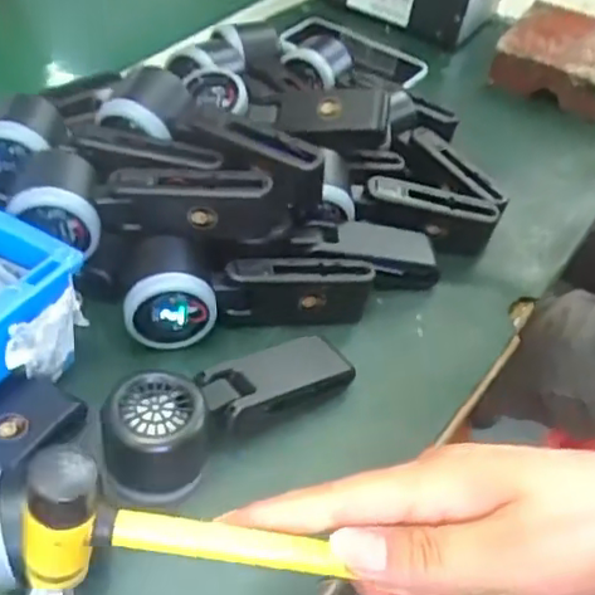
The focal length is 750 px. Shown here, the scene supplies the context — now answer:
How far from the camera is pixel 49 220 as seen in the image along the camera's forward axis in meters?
0.46

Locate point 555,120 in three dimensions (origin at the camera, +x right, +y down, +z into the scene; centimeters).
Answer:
(25.7, -17.5, 79.7)

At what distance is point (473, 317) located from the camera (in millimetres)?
560

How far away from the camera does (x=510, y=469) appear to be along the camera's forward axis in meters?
0.27

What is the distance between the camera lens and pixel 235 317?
20.00 inches

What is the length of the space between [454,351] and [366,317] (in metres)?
0.07

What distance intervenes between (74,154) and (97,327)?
11.5 centimetres

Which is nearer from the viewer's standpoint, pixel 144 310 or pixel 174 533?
pixel 174 533

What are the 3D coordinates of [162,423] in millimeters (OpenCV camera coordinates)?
(-70, 66, 384)

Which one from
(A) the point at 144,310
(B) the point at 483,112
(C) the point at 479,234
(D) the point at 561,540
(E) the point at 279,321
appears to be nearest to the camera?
(D) the point at 561,540

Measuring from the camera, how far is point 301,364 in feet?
1.52

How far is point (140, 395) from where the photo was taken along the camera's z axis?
395mm

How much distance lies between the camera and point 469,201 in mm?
597

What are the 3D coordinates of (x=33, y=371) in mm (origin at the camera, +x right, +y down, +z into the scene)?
(-155, 44, 430)

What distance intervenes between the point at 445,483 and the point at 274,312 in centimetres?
25.8

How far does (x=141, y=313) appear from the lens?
1.527ft

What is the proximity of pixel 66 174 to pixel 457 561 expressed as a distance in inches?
14.32

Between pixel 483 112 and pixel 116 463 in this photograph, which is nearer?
pixel 116 463

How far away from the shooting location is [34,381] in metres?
0.43

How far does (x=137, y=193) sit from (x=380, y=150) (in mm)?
233

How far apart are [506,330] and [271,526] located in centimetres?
33.2

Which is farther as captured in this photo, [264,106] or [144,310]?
[264,106]

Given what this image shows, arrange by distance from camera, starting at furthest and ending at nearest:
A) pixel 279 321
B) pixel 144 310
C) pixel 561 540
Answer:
pixel 279 321, pixel 144 310, pixel 561 540
